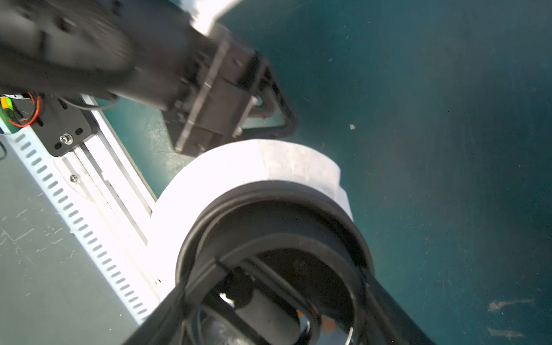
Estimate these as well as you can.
**Question:** Quick check: how far is the paper at <246, 168> from point <514, 280> in cm? Tell me briefly.
**Answer:** Just about 39.8cm.

**Question:** Depth of point <117, 225> from the viewer in cm? Answer in a sentence.
**Answer:** Point <117, 225> sits about 28.3cm away.

**Question:** Measure how far point <372, 232> and point <443, 308> are from each other. Give it in cm. Tell me briefly.
**Answer:** About 14.6cm, straight-line.

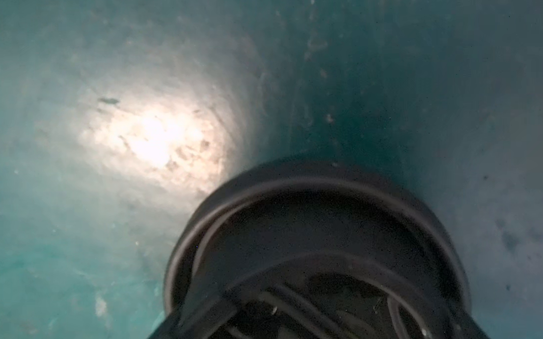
**Question:** Quick check: how far is point <242, 141> from point <46, 269> in cm? Tell me briefly.
**Answer:** Just about 7.7cm.

**Question:** Depth of point <12, 207> from the viewer in cm? Answer in a sentence.
**Answer:** Point <12, 207> sits about 10.8cm away.

**Question:** Measure how far point <152, 19> and point <520, 122> are from each other. Give it in cm. Tell me briefly.
**Answer:** About 9.4cm, straight-line.

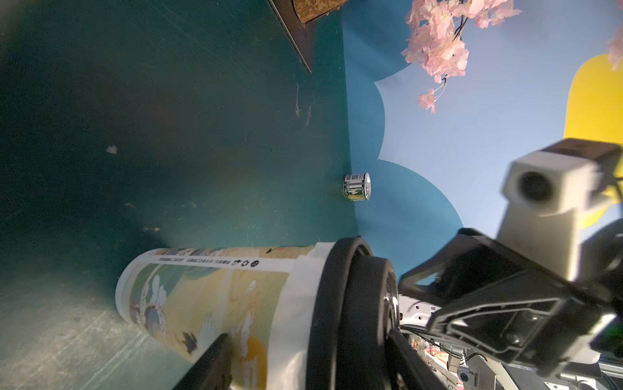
**Question:** Quick check: how far is the black round plastic lid at <340, 303> from point <474, 172> in cm? Tell me briefly.
**Answer:** Just about 60.7cm.

**Question:** Depth of the black round plastic lid at <340, 303> from the viewer in cm? Answer in a sentence.
**Answer:** The black round plastic lid at <340, 303> sits about 8.0cm away.

**Question:** Measure how far point <112, 64> and point <242, 143> are from each other. Give it in cm. Tell me briefly.
**Answer:** About 12.2cm, straight-line.

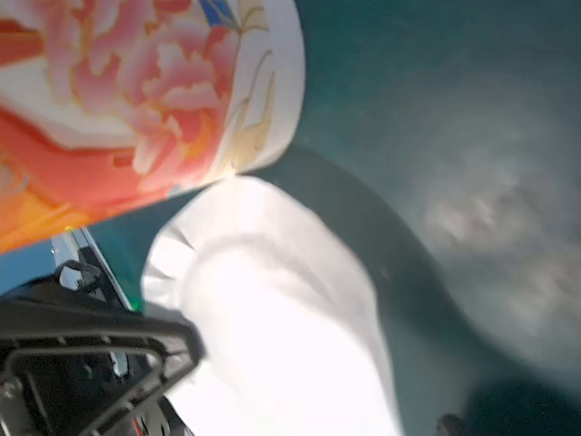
**Question:** Quick check: how far is the sheet at <293, 341> from point <53, 9> in cm? Tell me briefly.
**Answer:** Just about 10.1cm.

**Question:** Depth of point <573, 155> from the viewer in cm? Answer in a sentence.
**Answer:** Point <573, 155> sits about 7.0cm away.

**Question:** Measure how far point <82, 167> and point <245, 392> are from each other. Give it in cm. Tell me briefly.
**Answer:** About 10.6cm, straight-line.

